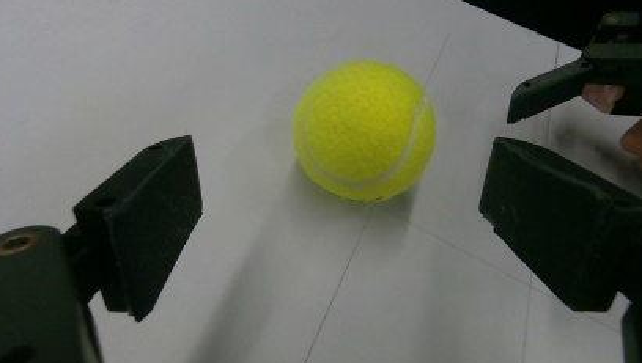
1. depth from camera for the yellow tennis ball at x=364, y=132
14 centimetres
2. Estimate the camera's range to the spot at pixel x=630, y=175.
24 centimetres
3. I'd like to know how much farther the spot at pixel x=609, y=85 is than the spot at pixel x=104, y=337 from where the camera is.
5 centimetres
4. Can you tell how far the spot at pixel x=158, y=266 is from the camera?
8 centimetres
